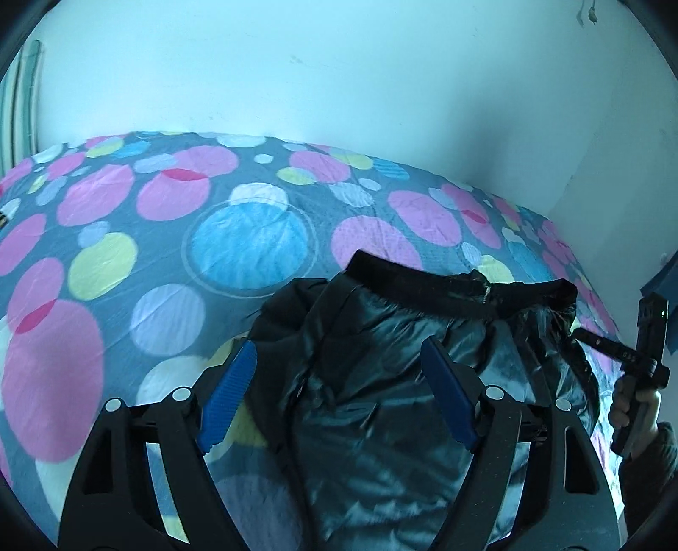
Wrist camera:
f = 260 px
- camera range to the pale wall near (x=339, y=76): 0.445m
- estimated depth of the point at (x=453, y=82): 0.467m
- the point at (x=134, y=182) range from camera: 0.302m
